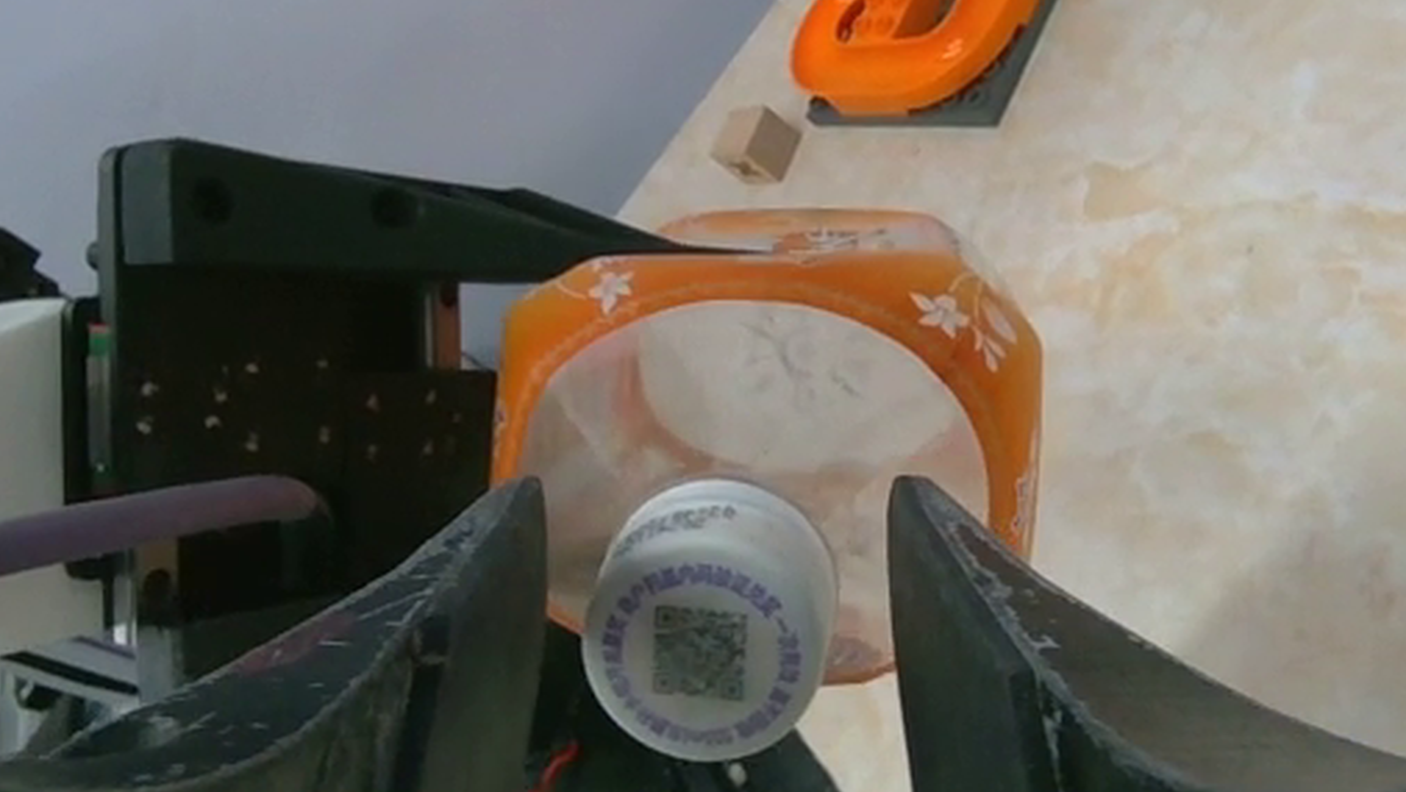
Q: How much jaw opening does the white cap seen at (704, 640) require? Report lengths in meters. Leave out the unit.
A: 0.029
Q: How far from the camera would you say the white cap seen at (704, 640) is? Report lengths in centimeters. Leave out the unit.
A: 14.7
